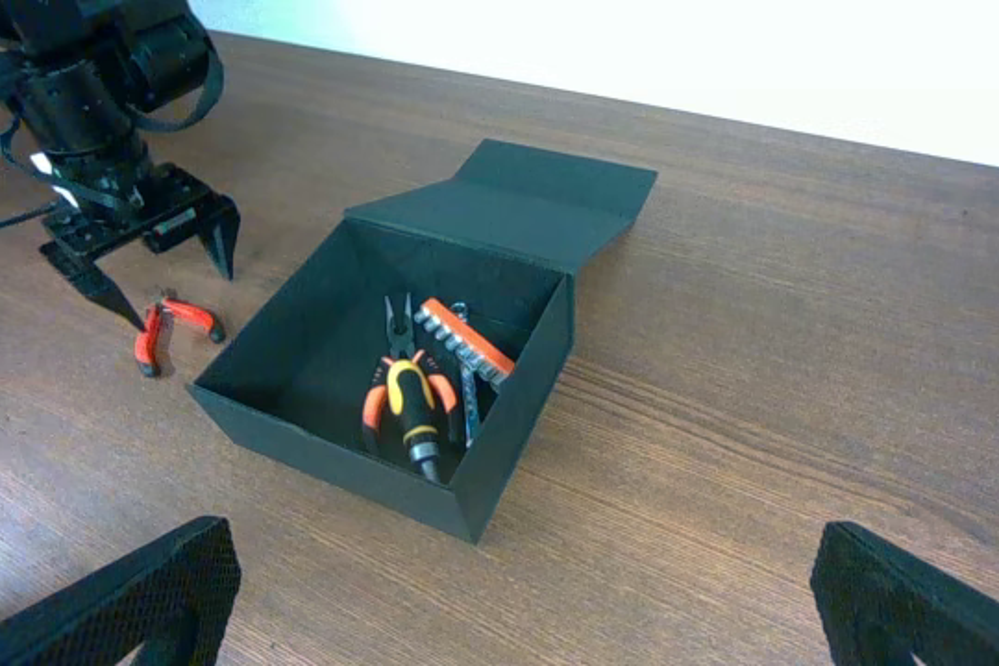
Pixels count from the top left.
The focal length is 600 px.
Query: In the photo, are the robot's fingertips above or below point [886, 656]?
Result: In the photo, the robot's fingertips are above point [886, 656].
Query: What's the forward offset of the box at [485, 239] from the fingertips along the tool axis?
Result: I'd say 374 mm.
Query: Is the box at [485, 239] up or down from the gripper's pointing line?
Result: Move down.
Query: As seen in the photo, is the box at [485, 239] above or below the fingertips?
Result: In the photo, the box at [485, 239] is above the fingertips.
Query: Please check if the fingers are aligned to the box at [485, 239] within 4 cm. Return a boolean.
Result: false
